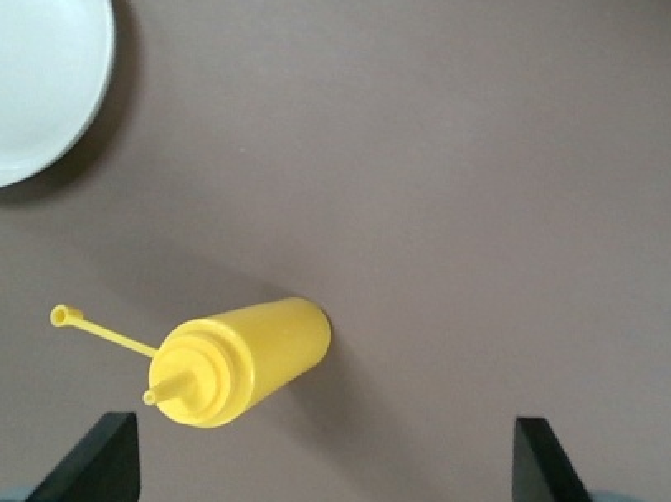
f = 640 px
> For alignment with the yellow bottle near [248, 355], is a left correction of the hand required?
yes
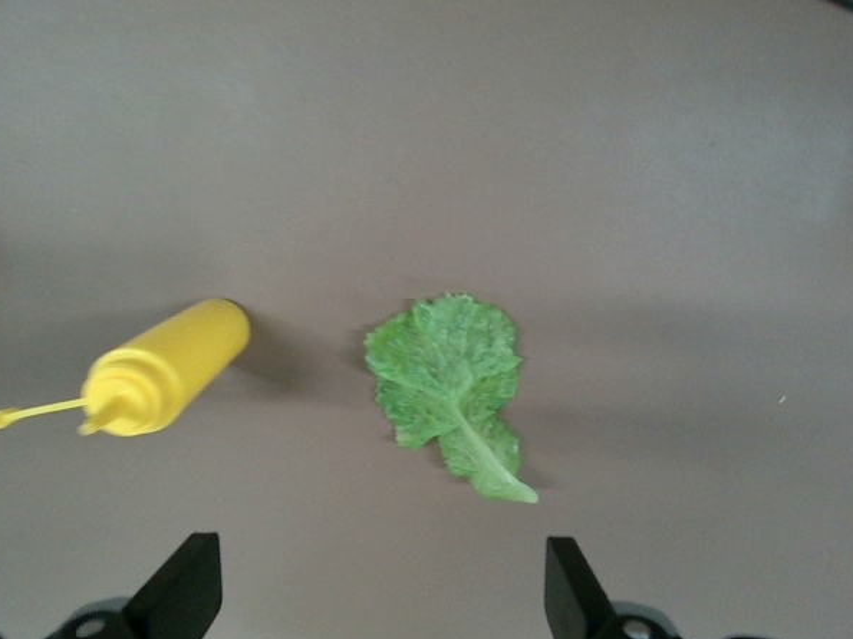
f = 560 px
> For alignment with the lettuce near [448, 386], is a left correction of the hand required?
no
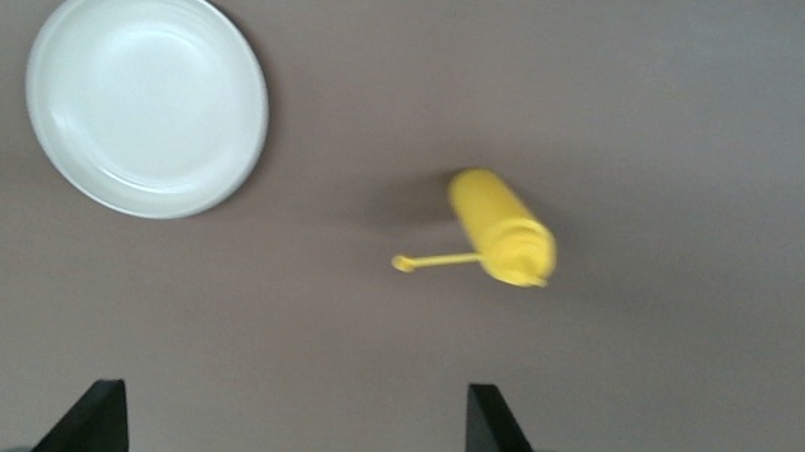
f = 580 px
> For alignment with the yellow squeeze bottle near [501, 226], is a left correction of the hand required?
no
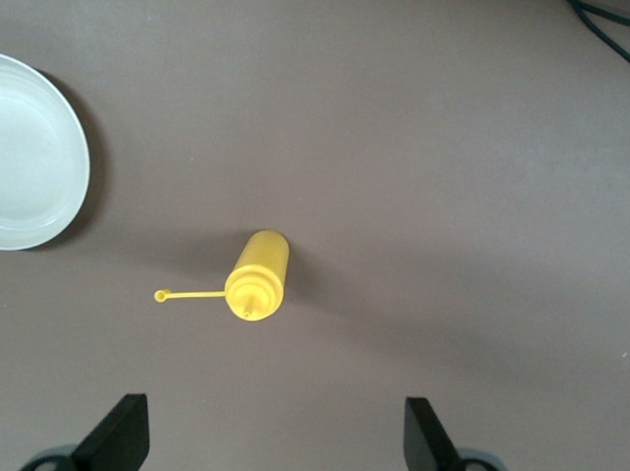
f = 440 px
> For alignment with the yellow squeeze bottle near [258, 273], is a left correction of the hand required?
yes
